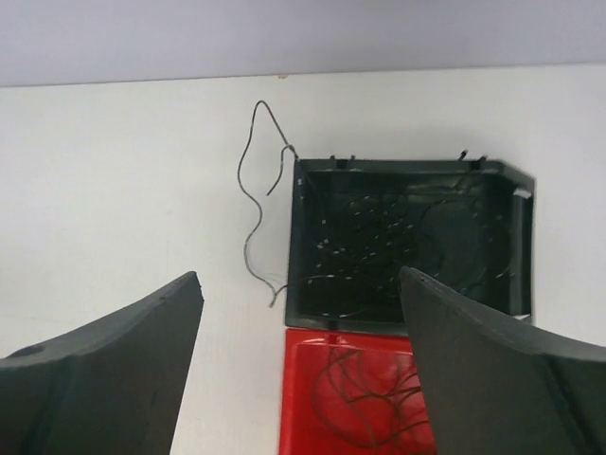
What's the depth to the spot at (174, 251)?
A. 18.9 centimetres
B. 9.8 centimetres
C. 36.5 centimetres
C
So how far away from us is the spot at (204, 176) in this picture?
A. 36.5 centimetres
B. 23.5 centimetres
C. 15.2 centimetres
A
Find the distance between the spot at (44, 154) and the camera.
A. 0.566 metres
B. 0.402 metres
B
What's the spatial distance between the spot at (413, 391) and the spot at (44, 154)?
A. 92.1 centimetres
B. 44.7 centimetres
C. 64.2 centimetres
B
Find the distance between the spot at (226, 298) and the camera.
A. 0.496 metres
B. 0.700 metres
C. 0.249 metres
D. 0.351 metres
D
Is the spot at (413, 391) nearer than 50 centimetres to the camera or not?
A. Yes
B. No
A
